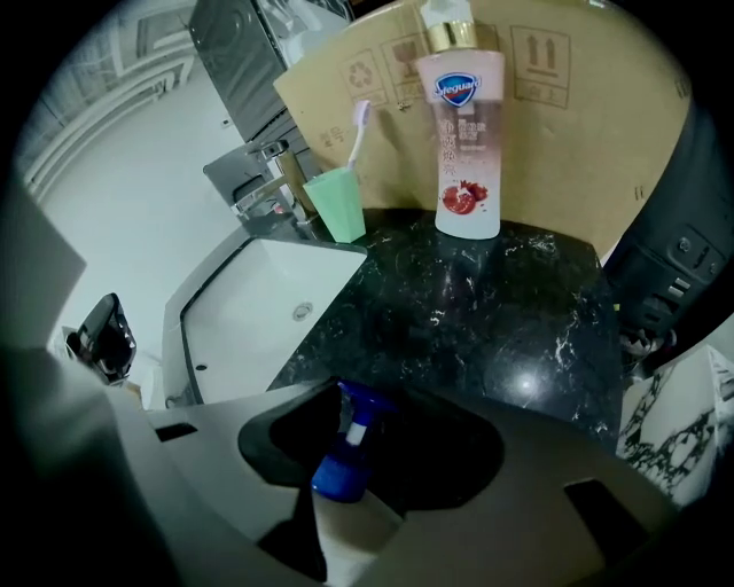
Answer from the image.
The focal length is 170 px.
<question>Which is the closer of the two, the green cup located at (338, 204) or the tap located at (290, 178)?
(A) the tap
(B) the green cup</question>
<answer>B</answer>
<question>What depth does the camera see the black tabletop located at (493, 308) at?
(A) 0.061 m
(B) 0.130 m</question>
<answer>B</answer>
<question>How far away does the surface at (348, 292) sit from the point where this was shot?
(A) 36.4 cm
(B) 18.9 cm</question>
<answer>B</answer>
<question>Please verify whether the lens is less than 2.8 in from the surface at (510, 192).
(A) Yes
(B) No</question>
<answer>B</answer>
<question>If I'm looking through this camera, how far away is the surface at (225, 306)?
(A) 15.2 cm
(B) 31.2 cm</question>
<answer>B</answer>
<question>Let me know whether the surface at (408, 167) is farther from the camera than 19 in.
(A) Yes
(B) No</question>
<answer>B</answer>
